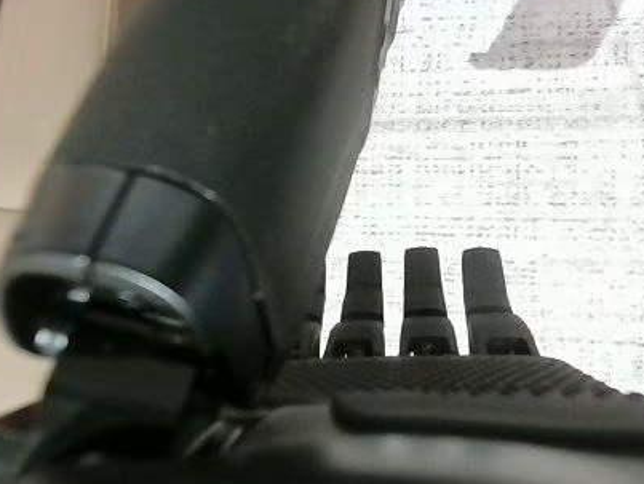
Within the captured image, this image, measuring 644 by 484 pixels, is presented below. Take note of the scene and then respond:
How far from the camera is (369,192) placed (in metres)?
0.597

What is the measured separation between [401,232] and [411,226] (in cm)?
1.4

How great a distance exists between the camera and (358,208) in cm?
60.0

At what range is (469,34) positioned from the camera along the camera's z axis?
571 millimetres

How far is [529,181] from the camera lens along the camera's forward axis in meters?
0.559

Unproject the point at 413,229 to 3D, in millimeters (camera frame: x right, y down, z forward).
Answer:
(113, -16, 587)

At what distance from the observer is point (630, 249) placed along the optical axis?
1.765 feet

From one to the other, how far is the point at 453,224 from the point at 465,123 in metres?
0.123

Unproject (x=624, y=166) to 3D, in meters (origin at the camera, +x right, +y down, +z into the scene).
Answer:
(0.348, -0.087, 0.539)

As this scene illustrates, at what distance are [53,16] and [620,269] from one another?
2.048 ft

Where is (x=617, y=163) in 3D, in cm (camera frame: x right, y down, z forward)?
(34.1, -9.1, 54.0)

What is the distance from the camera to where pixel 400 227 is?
590mm

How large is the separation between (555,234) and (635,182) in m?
0.105

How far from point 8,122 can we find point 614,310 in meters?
0.632

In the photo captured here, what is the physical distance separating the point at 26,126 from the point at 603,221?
0.589 metres

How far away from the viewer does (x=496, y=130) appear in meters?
0.566

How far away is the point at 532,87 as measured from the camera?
1.830 feet

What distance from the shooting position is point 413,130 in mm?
585
